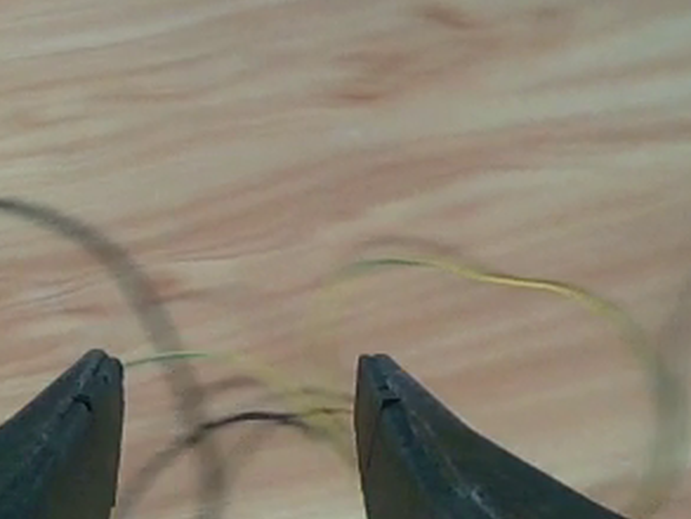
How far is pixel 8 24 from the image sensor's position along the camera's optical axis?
1.127ft

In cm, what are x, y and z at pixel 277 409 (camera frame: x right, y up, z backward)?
(-2.5, -5.3, -32.3)

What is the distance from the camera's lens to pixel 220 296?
328mm

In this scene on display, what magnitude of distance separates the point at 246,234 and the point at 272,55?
0.224 feet

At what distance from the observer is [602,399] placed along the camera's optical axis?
1.060 feet

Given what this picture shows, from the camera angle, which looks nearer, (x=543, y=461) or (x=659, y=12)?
(x=543, y=461)

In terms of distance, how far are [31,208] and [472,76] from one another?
170mm

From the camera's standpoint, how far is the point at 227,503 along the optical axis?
318mm

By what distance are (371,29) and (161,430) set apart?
0.542ft

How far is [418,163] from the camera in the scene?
33.5cm

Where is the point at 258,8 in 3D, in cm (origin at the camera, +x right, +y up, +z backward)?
(-3.3, 9.5, -34.4)

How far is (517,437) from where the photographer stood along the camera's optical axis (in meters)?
0.321

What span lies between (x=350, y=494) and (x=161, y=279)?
10.1cm

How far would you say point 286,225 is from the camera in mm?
332

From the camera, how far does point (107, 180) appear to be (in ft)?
1.098

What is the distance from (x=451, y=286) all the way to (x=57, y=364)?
0.473 feet

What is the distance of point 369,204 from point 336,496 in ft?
0.339

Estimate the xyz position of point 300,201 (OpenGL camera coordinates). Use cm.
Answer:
(-1.7, 2.1, -33.3)

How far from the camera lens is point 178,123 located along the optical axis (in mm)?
338
